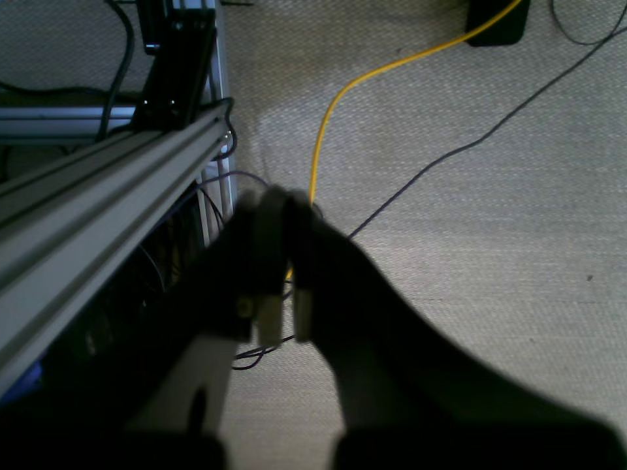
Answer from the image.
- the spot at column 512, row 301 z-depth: 71 centimeters
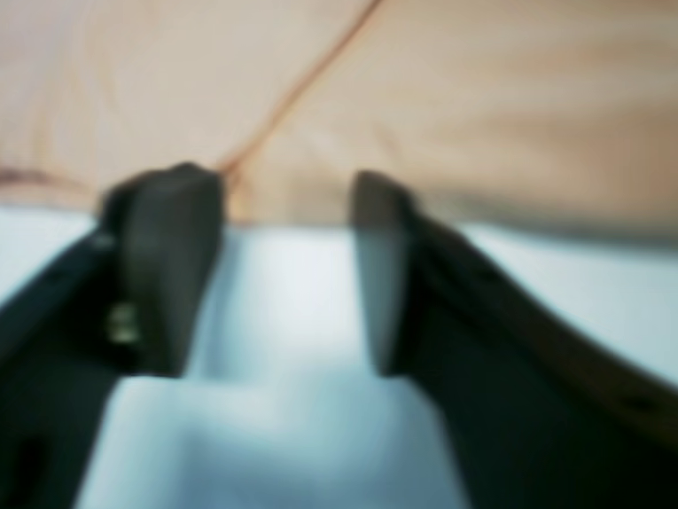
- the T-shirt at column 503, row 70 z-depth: 15 centimeters
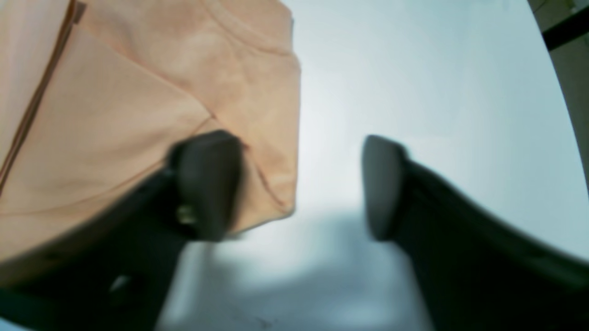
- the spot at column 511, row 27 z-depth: 15 centimeters
